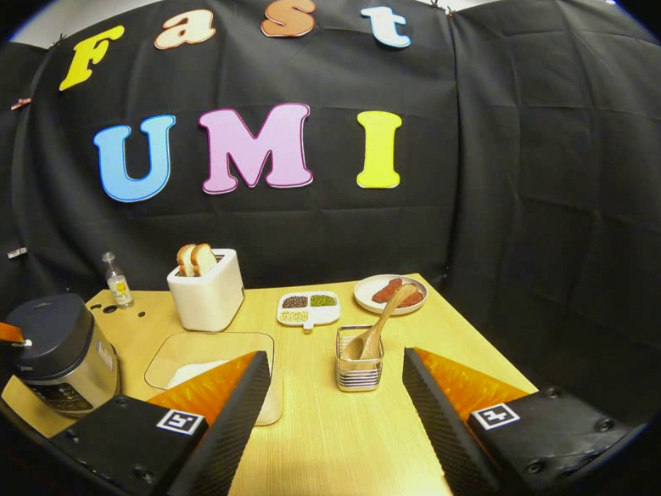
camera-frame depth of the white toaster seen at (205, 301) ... 55.6 centimetres
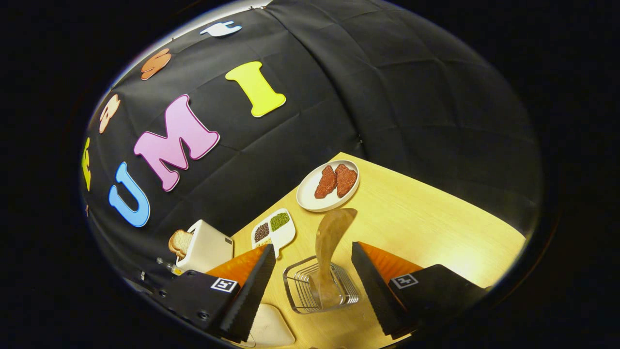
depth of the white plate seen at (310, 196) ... 46.1 centimetres
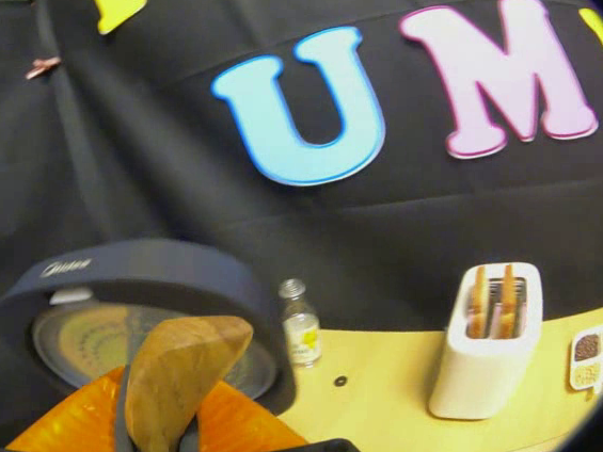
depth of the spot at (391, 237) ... 71.2 centimetres
